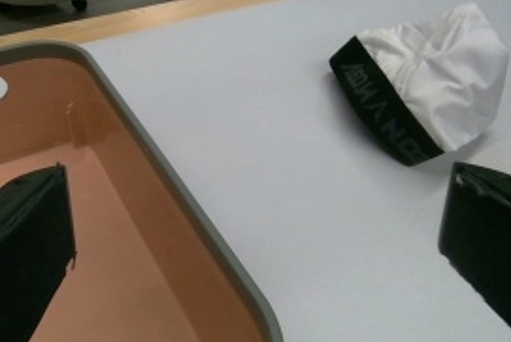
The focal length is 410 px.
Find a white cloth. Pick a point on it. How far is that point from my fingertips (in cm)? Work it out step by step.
Where the fingertips would meet: at (246, 184), depth ≈ 11.4 cm
White cloth: at (440, 57), depth ≈ 31.2 cm
Forward = object depth - fingertip depth = 31.2 - 11.4 = 19.8 cm
Right of the fingertips ≈ 16.6 cm
Down from the fingertips ≈ -8.4 cm
Total distance = sqrt(forward^2 + right^2 + down^2) = sqrt(19.8^2 + 16.6^2 + (-8.4)^2) = 27.2 cm
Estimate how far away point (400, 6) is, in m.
0.551
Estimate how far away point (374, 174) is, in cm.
32.8
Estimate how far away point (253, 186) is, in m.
0.314
